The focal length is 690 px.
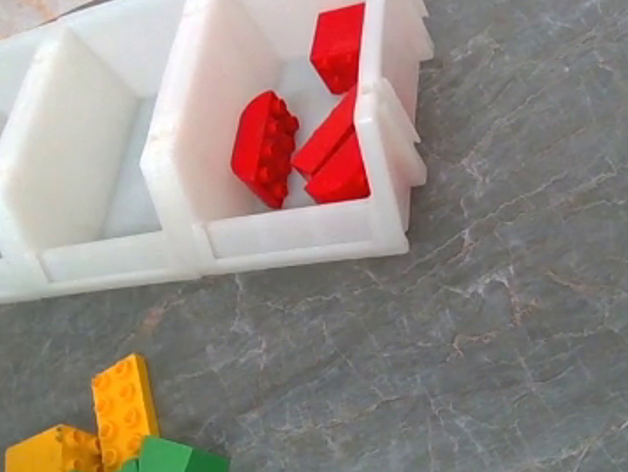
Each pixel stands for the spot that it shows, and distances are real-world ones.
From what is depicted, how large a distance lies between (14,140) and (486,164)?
0.913 feet

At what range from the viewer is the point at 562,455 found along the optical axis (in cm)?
27.2

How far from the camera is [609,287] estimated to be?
297mm

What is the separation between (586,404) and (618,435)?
0.018 metres

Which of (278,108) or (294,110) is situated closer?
(278,108)

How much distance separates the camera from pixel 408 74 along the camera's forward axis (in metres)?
0.390

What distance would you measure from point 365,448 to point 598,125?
0.649 feet

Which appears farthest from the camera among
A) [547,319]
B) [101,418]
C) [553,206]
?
[101,418]

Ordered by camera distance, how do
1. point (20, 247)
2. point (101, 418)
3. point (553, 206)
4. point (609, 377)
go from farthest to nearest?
point (20, 247) → point (101, 418) → point (553, 206) → point (609, 377)

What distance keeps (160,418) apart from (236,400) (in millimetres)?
49

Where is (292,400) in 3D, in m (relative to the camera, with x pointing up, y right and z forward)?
(-0.083, -0.010, 0.347)

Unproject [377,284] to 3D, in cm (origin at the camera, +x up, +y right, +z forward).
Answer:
(-2.5, 3.3, 35.7)

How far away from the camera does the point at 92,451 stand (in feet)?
1.237

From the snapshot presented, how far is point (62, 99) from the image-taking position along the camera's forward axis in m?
0.462

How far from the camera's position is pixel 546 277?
314mm

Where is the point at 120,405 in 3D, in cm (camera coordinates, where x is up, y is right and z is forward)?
(-9.4, -10.6, 38.6)

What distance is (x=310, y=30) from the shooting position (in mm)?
439

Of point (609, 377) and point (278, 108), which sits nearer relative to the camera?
point (609, 377)

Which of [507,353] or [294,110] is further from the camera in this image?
[294,110]

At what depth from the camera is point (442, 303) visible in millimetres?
333

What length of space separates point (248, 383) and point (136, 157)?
20.7cm

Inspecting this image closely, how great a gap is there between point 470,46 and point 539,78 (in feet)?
0.172

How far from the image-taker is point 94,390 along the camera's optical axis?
40.1 cm
